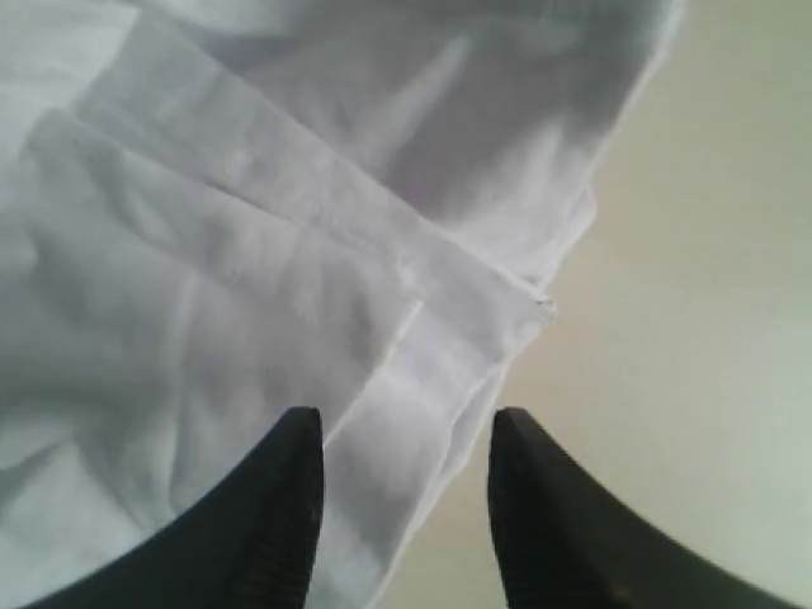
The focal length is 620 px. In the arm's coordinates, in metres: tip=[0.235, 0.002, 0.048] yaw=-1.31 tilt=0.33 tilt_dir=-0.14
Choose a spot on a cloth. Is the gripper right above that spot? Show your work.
Cloth: pixel (274, 206)
Spot straight below the gripper: (382, 393)
Gap right in the picture ≈ -0.028 m
Gap up in the picture ≈ 0.050 m
Picture right, in the arm's axes = (cos(yaw), sin(yaw)) = (cos(-1.31), sin(-1.31)) = (0.258, -0.966)
Picture up, in the arm's axes = (-sin(yaw), cos(yaw)) = (0.966, 0.258)
Move = gap right * picture right + gap up * picture up = -0.028 * (0.258, -0.966) + 0.050 * (0.966, 0.258) = (0.041, 0.040) m
Goal = tip + move = (0.235, 0.002) + (0.041, 0.040) = (0.276, 0.042) m
Length of the move = sqrt(0.041^2 + 0.040^2) = 0.057 m
Lined up (within 0.02 m)? 0.057 >= 0.02, so no
